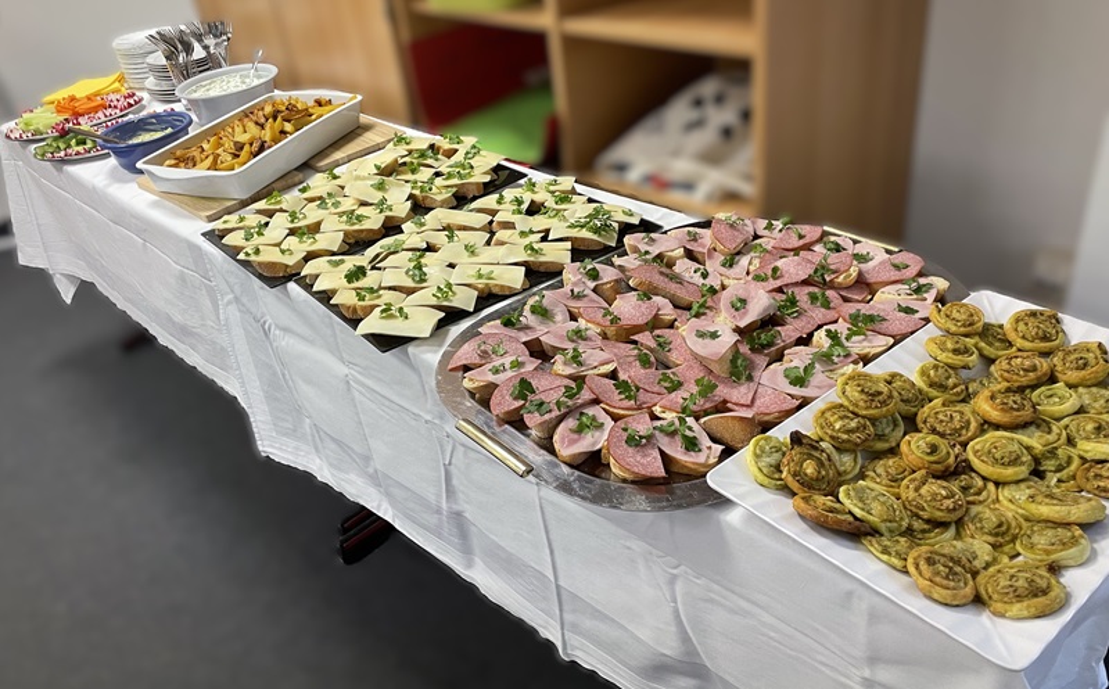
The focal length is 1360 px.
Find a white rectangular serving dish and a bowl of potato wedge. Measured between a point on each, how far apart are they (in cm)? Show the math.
White rectangular serving dish: pixel (264, 161), depth: about 205.2 cm
Bowl of potato wedge: pixel (254, 143), depth: about 208.7 cm
Offset across the image: about 3.9 cm
Depth offset = 208.7 - 205.2 = 3.5 cm
Straight-line distance = sqrt(offset across the image^2 + depth offset^2) = sqrt(3.9^2 + 3.5^2) = 5.2 cm
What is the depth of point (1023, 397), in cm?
144.1
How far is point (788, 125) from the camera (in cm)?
259.2
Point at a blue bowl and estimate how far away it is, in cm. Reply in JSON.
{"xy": [144, 126], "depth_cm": 227.4}
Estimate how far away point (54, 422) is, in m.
3.101
